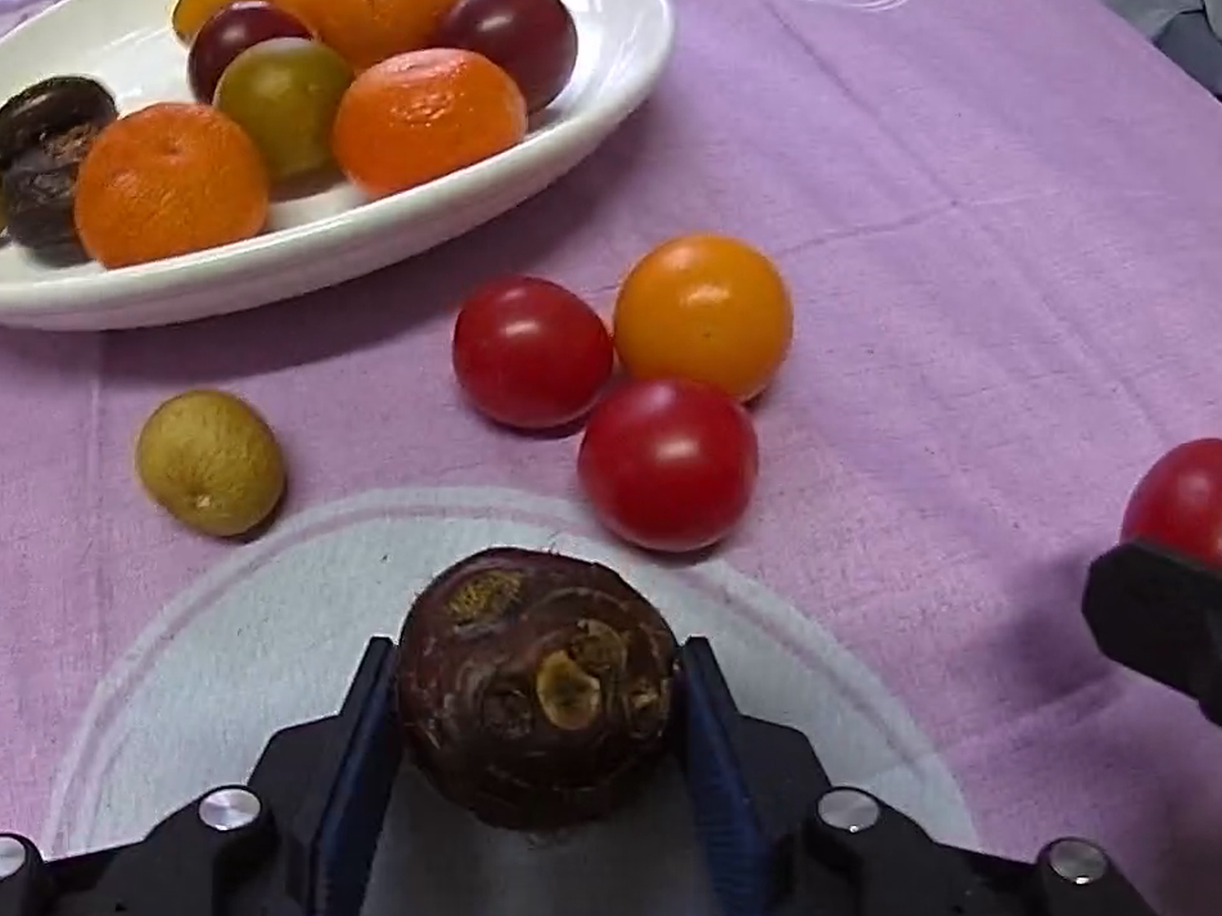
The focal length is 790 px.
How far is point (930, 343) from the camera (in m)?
0.170
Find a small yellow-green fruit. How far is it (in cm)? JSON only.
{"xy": [210, 464], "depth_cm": 12.7}
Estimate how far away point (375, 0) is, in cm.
19.3
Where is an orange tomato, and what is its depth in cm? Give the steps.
Pixel: (702, 316)
Edge pixels: (617, 294), (793, 332)
Size in pixels = sqrt((793 - 617)^2 + (332 - 294)^2) = 180 px
Physical size: about 3.4 cm
Depth = focal length * physical size / size in pixels = 790 * 3.4 / 180 = 14.9 cm
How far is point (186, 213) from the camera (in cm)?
14.6
